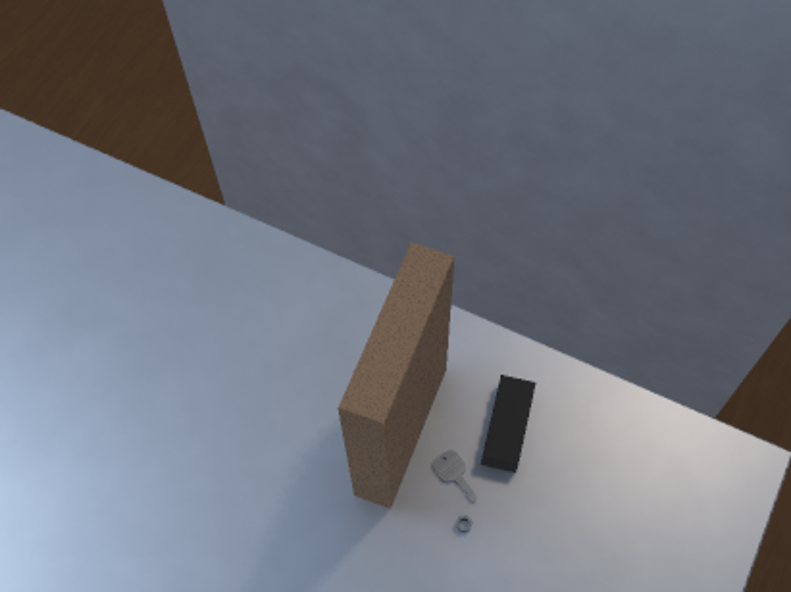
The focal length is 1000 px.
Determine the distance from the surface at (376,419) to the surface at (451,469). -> Approx. 0.21 m.
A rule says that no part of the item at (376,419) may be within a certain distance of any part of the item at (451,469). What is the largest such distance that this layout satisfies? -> Approx. 0.02 m.
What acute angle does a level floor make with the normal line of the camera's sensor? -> Approx. 62 deg.
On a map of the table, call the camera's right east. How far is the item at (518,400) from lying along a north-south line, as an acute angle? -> Approx. 16 deg.
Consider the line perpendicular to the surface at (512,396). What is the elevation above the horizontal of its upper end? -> Approx. 90 deg.
